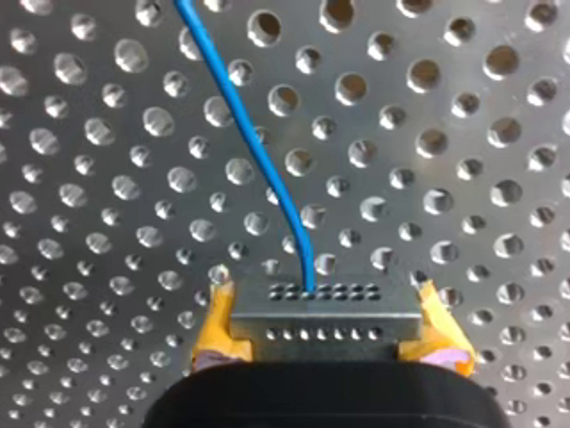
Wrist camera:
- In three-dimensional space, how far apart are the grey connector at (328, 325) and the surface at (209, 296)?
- Around 10.1 centimetres, point to point.
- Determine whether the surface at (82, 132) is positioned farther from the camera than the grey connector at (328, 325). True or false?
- true
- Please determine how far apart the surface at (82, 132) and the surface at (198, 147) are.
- About 3.7 centimetres apart.
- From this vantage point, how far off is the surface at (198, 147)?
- Roughly 17.2 centimetres from the viewpoint.
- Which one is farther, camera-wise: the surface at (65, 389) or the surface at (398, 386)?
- The surface at (65, 389) is the farther one.
